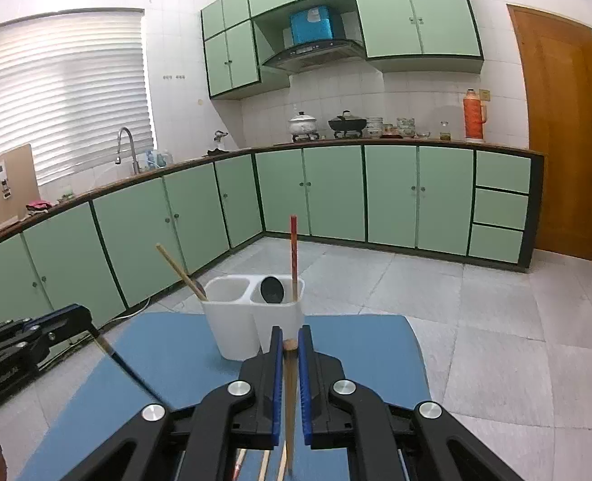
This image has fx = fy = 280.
Question: How far away does the surface at column 252, row 109 sit from the point where this was shot?
Answer: 2.72 metres

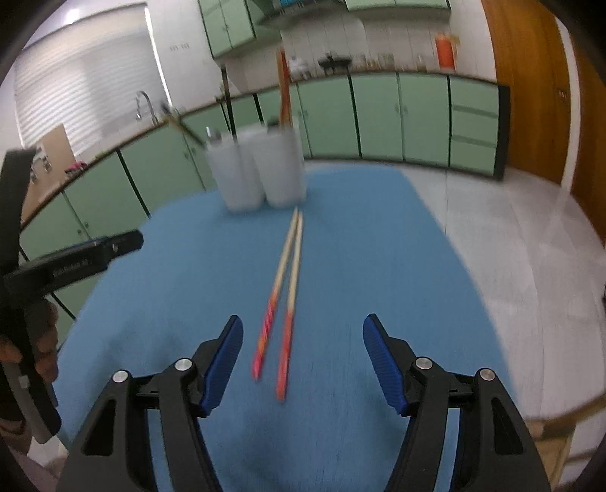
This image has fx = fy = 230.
Question: How far away does the surface at column 230, row 357 sit from the point where this was shot?
Answer: 0.09 metres

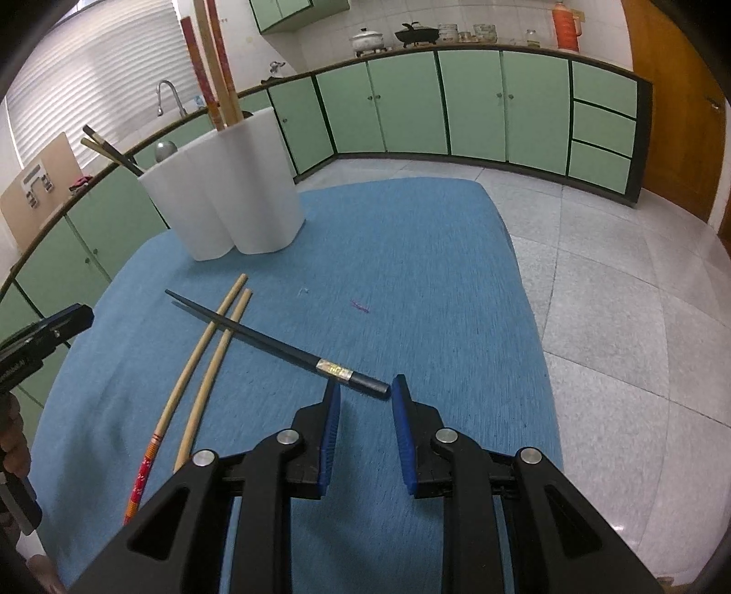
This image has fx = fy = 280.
Question: How far away does the surface at column 138, row 321 sit from the point where this was shot?
Answer: 0.24 metres

